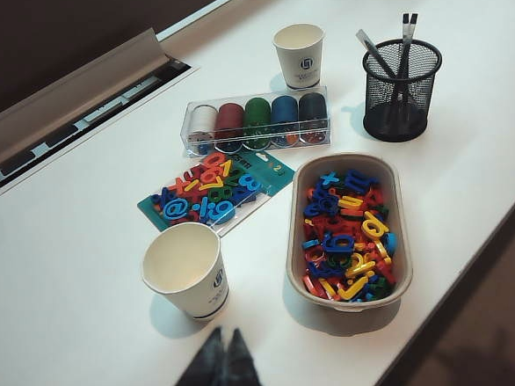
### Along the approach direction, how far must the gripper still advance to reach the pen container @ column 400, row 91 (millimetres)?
404 millimetres along the approach axis.

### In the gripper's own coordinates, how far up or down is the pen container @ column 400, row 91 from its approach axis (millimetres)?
Move the gripper 54 millimetres down.

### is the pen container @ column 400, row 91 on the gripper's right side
yes

